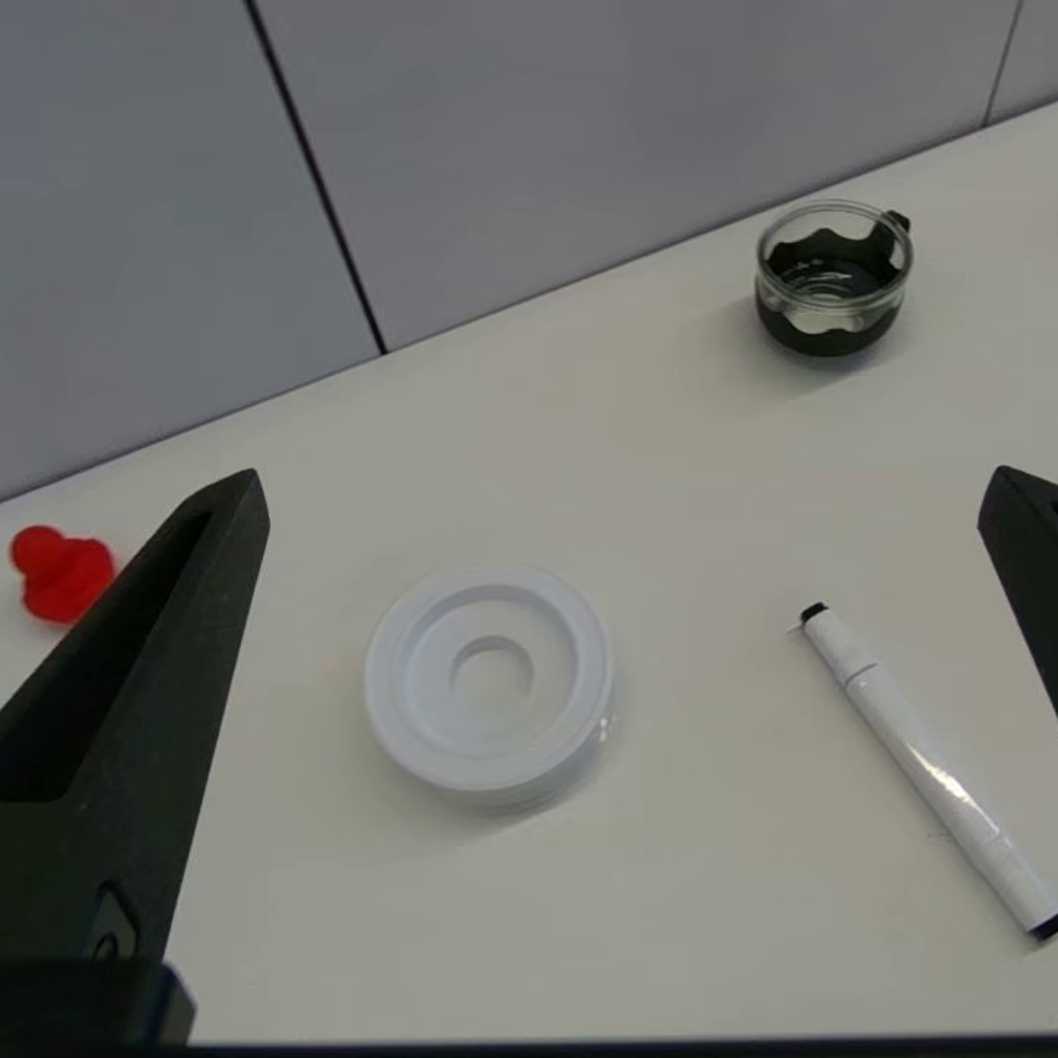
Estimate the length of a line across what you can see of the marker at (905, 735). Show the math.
True size ≈ 15.4 cm
Edge pixels: (810, 606), (1053, 935)
Size in the image = sqrt((1053 - 810)^2 + (935 - 606)^2) = 409 px
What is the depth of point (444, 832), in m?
0.398
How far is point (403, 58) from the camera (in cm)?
42.3
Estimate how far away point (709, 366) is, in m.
0.521
